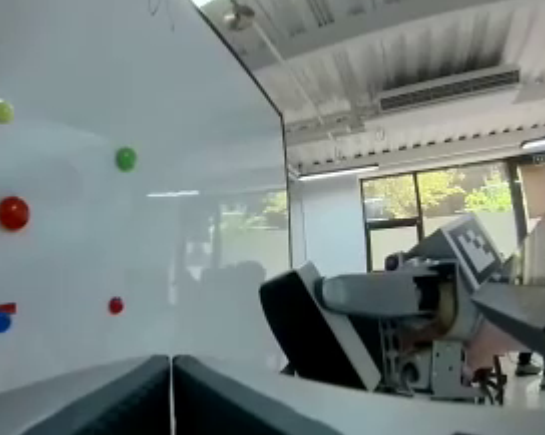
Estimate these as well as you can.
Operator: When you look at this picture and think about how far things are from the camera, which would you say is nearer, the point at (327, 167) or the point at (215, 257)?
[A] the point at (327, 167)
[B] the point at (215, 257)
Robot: [B]
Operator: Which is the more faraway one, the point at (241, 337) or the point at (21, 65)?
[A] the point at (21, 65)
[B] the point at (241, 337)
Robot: [B]
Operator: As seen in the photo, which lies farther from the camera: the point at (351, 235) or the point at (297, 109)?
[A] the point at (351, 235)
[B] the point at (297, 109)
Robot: [A]
